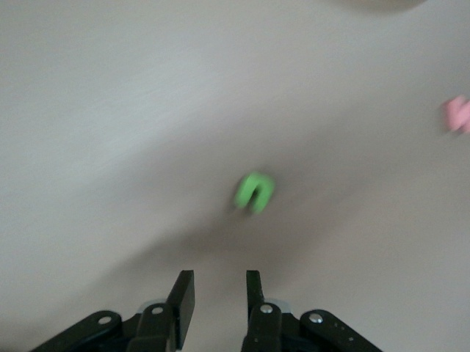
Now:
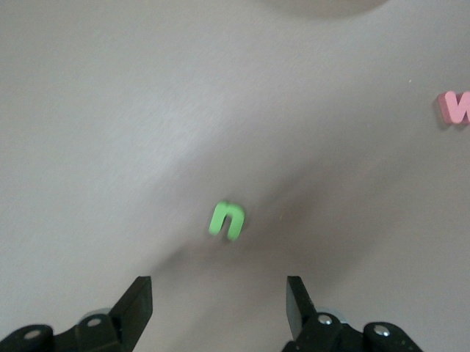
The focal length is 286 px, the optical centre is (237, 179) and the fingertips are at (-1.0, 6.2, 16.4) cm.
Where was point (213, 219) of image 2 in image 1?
[242, 190]
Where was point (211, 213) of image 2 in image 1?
[241, 184]
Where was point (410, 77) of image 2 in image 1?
[424, 79]
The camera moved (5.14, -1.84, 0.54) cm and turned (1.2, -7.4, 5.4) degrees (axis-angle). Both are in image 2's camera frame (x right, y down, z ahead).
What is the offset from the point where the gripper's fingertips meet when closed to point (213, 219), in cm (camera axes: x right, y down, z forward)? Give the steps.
In image 1: (242, 190)
Lens distortion: small
Without the rotation = (242, 190) rotated by (-1.2, 7.4, -5.4) degrees = (281, 194)
Shift in x = 281 - 213 = 68 px
Pixels from centre = 281 - 237 = 44 px
Depth = (focal length * move right - pixels from centre * move ahead) / shift = (286 * 5.14 - 44 * 0.54) / 68 = (1470.04 - 23.76) / 68 = 1446.28 / 68 = 21.3 cm
Right of the camera = (x - centre x) * depth / focal length = (213 - 237) * 21.3 / 286 = -1.8 cm
Down from the camera = (y - centre y) * depth / focal length = (219 - 179) * 21.3 / 286 = 3.0 cm
From the fingertips = (right, down, depth) - fingertips = (-1.8, 3.0, 21.3) - (-1.0, 6.2, 16.4) = (-0.8, -3.2, 4.9) cm
If I closed now, would that point be between the fingertips? no
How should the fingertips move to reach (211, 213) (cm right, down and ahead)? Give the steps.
In image 1: (241, 184)
Lens distortion: small
Without the rotation = (241, 184) rotated by (-1.2, 7.4, -5.4) degrees = (279, 188)
Shift in x = 279 - 211 = 68 px
Pixels from centre = 279 - 237 = 42 px
Depth = (focal length * move right - pixels from centre * move ahead) / shift = (286 * 5.14 - 42 * 0.54) / 68 = (1470.04 - 22.68) / 68 = 1447.36 / 68 = 21.3 cm
Right of the camera = (x - centre x) * depth / focal length = (211 - 237) * 21.3 / 286 = -1.9 cm
Down from the camera = (y - centre y) * depth / focal length = (213 - 179) * 21.3 / 286 = 2.5 cm
From the fingertips = (right, down, depth) - fingertips = (-1.9, 2.5, 21.3) - (-1.0, 6.2, 16.4) = (-0.9, -3.7, 4.9) cm
If I closed now, would that point be between the fingertips? no
